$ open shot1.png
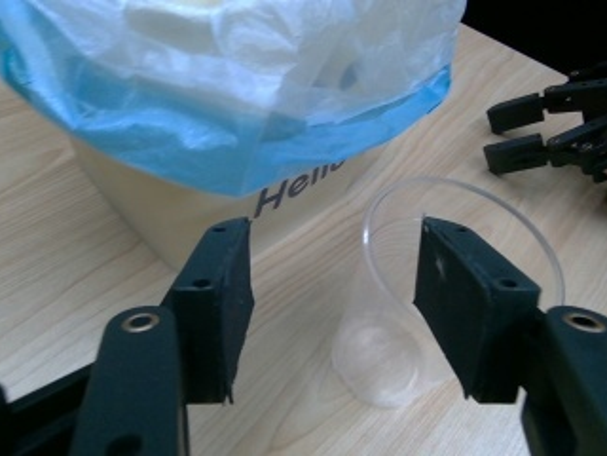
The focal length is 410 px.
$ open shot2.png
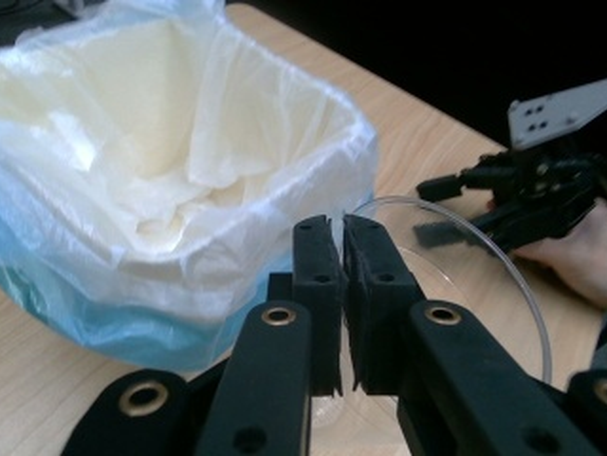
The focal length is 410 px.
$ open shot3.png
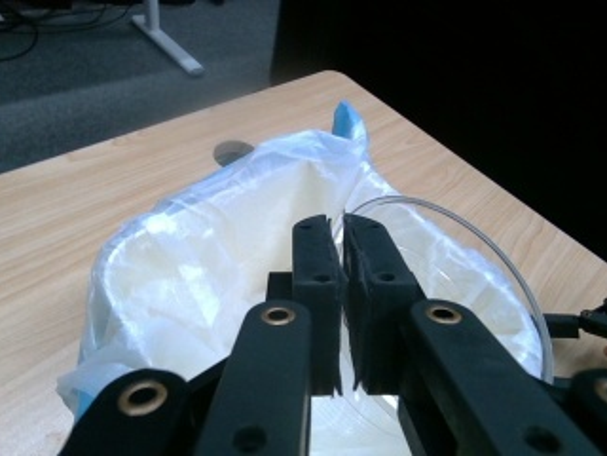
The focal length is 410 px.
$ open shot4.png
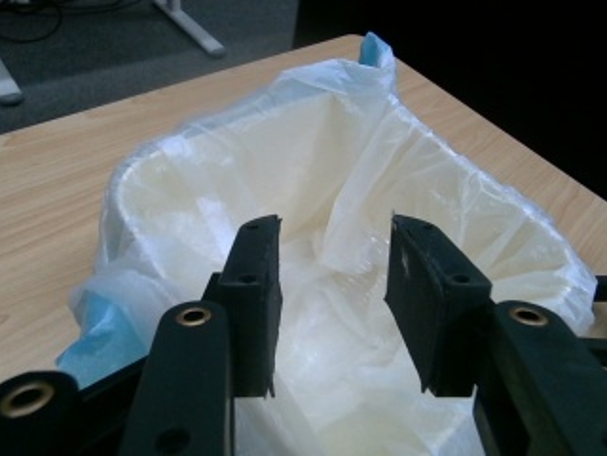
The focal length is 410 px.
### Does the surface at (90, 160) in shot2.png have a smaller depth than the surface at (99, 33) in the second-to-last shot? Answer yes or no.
yes

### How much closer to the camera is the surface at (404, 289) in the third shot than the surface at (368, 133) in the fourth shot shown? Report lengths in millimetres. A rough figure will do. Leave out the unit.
154

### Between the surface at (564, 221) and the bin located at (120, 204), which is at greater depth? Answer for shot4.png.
surface at (564, 221)

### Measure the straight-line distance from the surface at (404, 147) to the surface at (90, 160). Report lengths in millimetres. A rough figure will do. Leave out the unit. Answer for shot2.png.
338

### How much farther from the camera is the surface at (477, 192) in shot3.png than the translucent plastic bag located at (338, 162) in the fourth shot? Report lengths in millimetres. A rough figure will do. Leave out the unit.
243

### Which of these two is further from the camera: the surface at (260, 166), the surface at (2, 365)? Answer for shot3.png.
surface at (2, 365)

